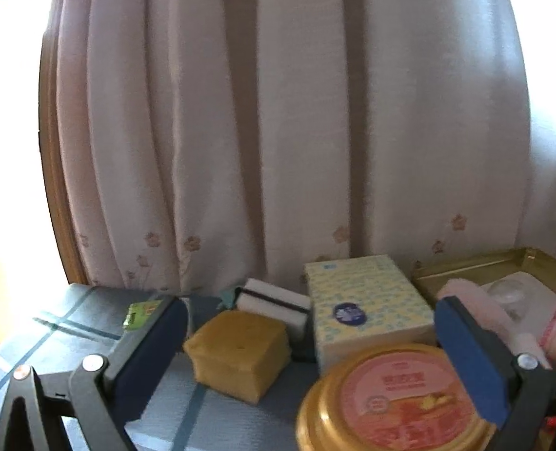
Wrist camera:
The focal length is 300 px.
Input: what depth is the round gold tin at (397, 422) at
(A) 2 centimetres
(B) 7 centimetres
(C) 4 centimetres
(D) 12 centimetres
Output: D
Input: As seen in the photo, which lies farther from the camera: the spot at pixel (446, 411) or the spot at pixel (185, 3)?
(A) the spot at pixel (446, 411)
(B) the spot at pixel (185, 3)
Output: B
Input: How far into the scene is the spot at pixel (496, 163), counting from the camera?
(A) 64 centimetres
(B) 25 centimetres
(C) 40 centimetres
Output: B
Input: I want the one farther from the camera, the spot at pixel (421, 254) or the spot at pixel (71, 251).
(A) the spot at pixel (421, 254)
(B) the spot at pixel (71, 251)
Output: B
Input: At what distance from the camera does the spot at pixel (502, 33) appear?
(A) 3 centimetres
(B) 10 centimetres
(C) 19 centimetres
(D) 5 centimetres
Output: C
